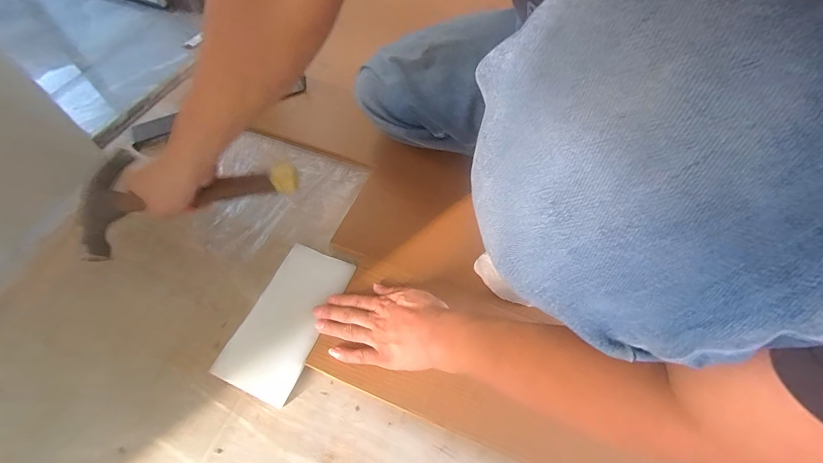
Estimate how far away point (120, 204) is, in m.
0.462
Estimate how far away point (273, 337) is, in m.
0.471
